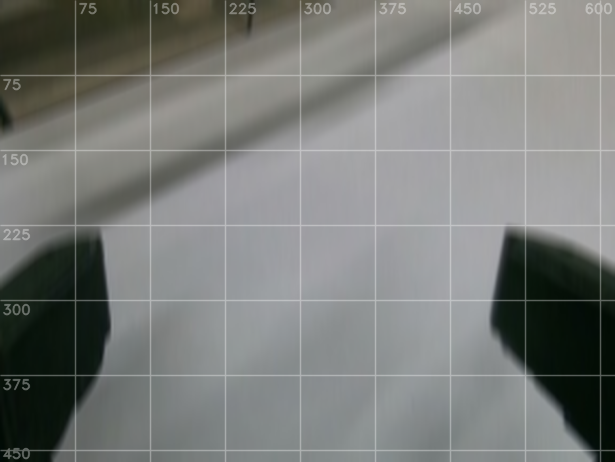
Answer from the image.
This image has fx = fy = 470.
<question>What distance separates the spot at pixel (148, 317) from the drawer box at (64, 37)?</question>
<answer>7.0 cm</answer>
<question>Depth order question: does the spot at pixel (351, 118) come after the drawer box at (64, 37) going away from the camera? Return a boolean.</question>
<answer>True</answer>
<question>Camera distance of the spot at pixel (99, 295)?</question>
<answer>8.2 cm</answer>
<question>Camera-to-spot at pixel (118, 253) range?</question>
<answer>12.7 cm</answer>
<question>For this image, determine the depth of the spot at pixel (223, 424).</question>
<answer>10.7 cm</answer>
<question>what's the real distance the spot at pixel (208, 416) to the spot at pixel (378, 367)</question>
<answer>4.5 cm</answer>
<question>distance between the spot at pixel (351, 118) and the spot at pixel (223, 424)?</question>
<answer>11.6 cm</answer>
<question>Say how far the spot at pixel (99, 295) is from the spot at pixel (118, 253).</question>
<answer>4.8 cm</answer>
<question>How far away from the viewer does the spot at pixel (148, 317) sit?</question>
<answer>11.8 cm</answer>
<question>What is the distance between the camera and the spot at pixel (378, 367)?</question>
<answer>12.2 cm</answer>
